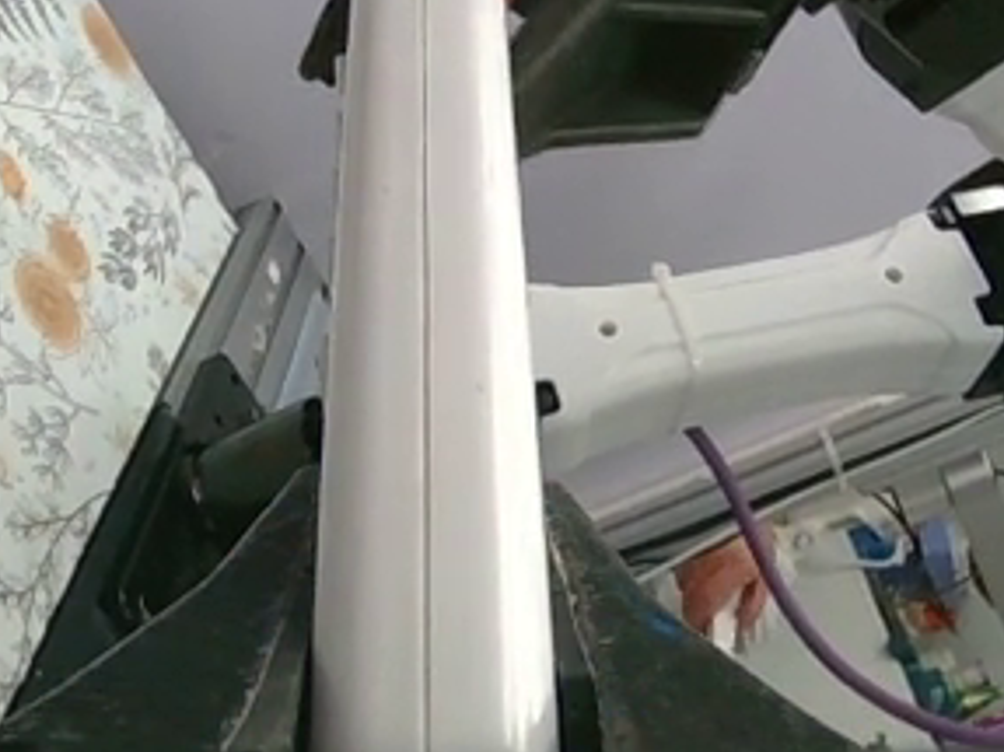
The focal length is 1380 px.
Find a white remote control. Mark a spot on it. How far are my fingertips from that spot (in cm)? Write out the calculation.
Where the fingertips would meet: pixel (439, 504), depth ≈ 14.9 cm
White remote control: pixel (428, 362), depth ≈ 10.6 cm
Forward = object depth - fingertip depth = 10.6 - 14.9 = -4.3 cm
Right of the fingertips ≈ 0.0 cm
Down from the fingertips ≈ -1.6 cm
Total distance = sqrt(forward^2 + right^2 + down^2) = sqrt((-4.3)^2 + 0.0^2 + (-1.6)^2) = 4.6 cm
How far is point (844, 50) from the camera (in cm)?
77.2
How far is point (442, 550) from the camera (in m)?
0.094
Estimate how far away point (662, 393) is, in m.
0.521
